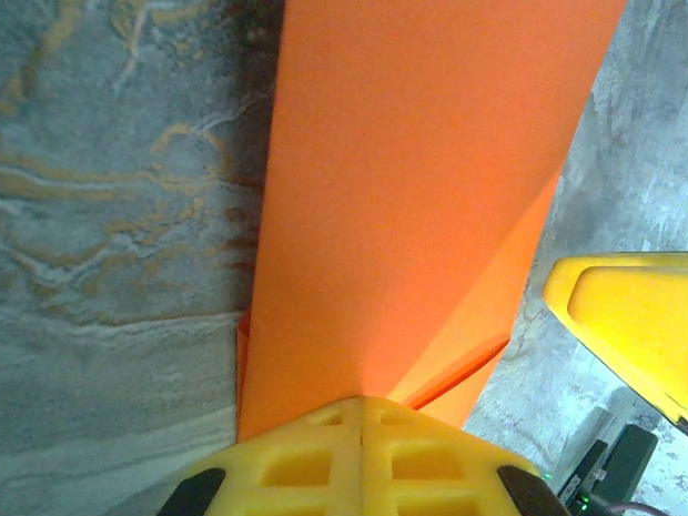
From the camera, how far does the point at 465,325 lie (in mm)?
113

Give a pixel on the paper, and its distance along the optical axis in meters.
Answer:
(423, 191), 0.077 meters

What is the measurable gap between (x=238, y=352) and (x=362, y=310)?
0.076 feet

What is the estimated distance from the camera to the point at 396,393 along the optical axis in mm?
100

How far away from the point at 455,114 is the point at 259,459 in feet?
0.215

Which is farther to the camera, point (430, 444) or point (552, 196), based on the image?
point (552, 196)

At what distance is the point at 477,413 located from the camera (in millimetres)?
150

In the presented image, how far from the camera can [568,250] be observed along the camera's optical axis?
16.4cm

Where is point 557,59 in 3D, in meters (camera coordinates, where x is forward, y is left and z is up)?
(0.097, -0.049, 0.045)

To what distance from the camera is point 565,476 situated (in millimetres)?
350

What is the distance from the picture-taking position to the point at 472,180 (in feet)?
0.289

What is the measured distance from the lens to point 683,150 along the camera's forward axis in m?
0.265

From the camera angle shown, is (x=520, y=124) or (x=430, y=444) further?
(x=520, y=124)

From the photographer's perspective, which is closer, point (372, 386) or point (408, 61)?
point (408, 61)

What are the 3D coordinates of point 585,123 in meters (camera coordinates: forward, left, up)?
(0.135, -0.076, 0.042)

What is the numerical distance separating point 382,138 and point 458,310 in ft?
0.185

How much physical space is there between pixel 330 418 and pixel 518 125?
7.3 centimetres

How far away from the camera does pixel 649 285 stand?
0.104 m
